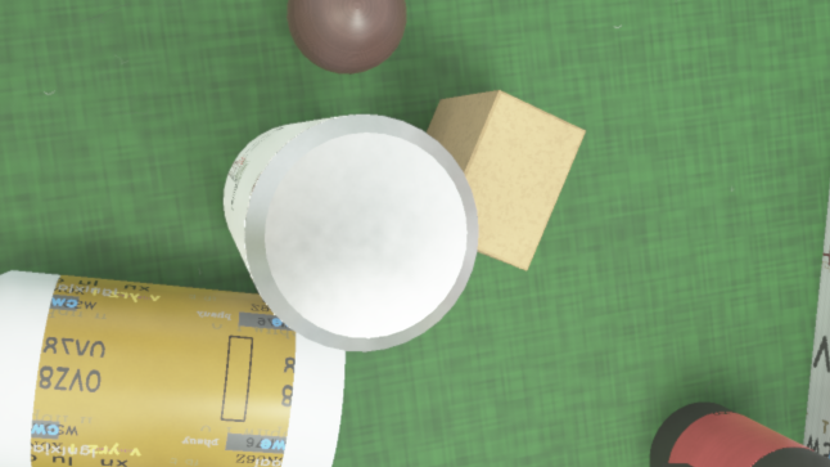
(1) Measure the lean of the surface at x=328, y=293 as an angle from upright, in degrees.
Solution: 90 deg
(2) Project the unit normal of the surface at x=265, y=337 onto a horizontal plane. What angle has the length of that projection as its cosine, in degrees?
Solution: 46 deg
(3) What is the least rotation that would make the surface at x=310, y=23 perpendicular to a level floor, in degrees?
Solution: 40 deg
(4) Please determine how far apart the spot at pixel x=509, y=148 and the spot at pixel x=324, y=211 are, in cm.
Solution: 9.2 cm
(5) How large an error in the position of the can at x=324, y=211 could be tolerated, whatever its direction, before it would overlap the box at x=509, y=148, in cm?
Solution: 0.7 cm
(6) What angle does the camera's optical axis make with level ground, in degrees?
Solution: 76 deg
